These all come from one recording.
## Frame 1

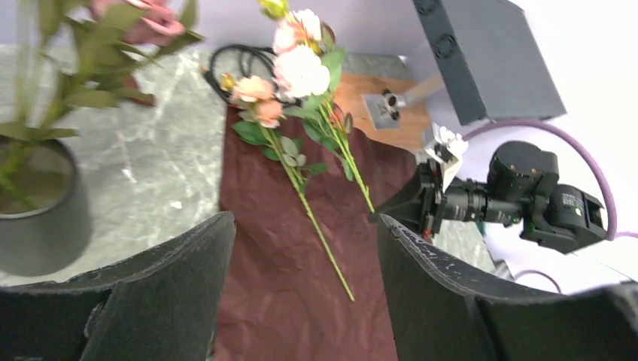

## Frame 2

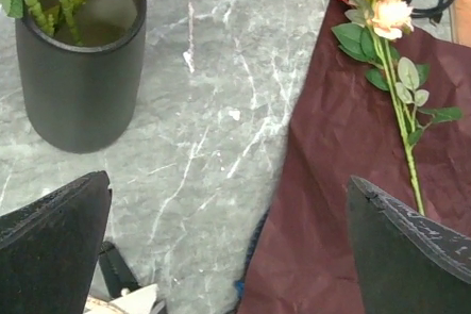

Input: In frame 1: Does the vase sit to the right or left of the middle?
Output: left
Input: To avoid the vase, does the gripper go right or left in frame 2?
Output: right
